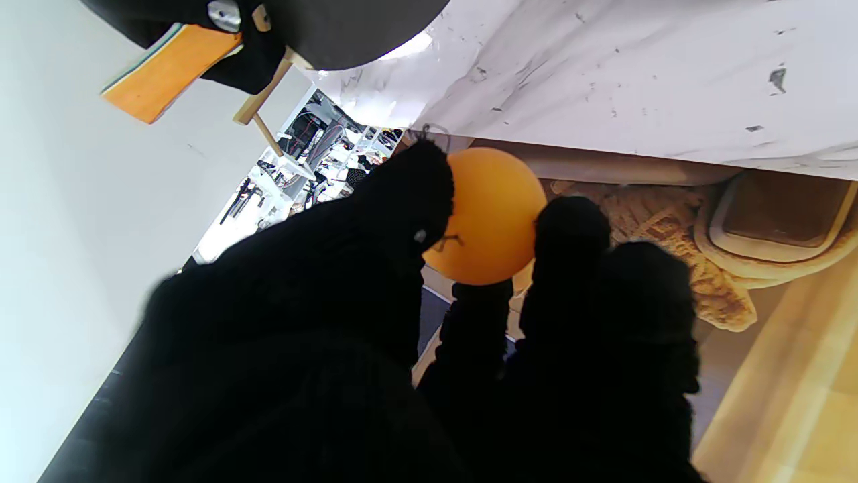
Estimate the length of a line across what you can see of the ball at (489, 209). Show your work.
True span ≈ 4.4 cm
Edge pixels: (471, 284), (504, 152)
Apparent span = sqrt((504 - 471)^2 + (284 - 152)^2) = 136 px
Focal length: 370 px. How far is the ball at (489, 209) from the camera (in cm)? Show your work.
Distance from the camera = focal length * true span / apparent span = 370 * 4.4 / 136 = 12.0 cm
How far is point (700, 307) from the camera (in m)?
0.382
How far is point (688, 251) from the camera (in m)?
0.420
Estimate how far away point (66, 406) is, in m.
0.929
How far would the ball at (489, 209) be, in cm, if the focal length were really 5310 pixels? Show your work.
Distance from the camera = focal length * true span / apparent span = 5310 * 4.4 / 136 = 171.8 cm
